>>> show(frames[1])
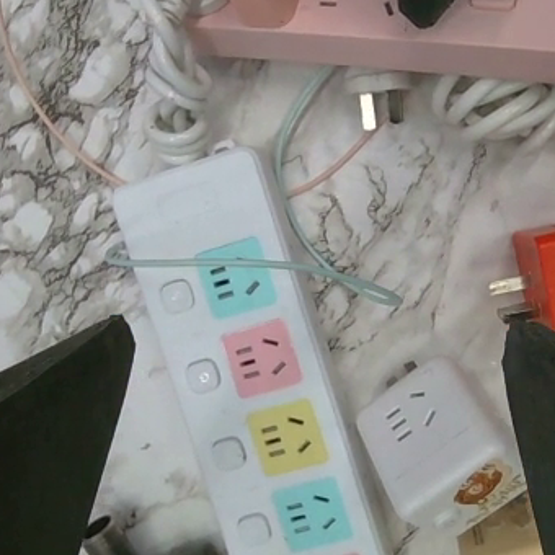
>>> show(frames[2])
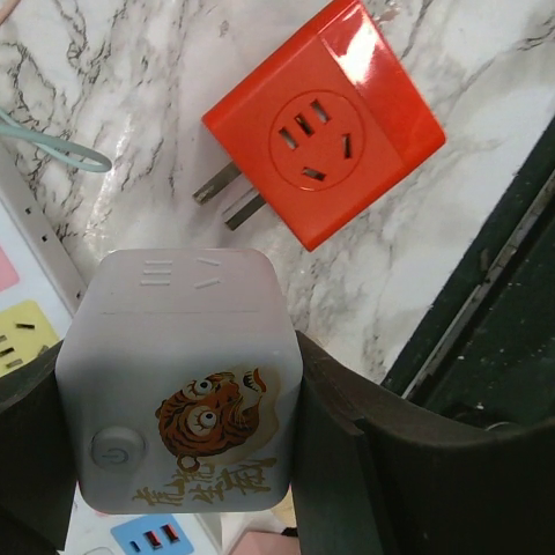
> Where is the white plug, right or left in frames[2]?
left
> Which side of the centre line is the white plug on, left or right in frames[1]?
right
